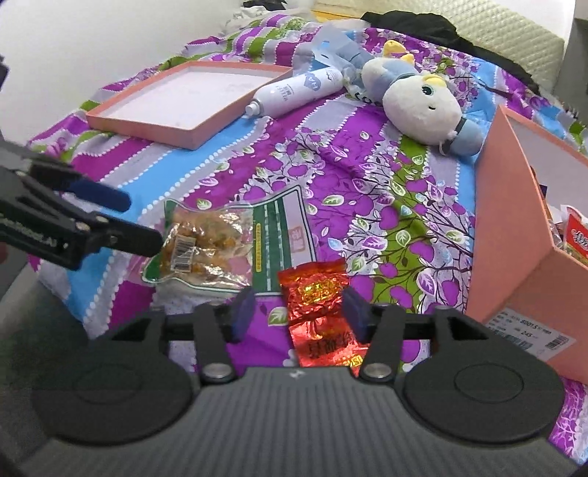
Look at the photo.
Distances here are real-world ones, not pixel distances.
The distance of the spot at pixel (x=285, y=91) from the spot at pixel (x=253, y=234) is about 28 centimeters.
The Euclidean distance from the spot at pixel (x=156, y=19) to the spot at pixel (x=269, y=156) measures 137 centimeters.
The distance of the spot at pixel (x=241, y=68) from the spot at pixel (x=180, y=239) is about 54 centimeters.
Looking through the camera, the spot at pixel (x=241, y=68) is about 58 centimeters away.
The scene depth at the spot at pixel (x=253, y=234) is 25 centimeters.
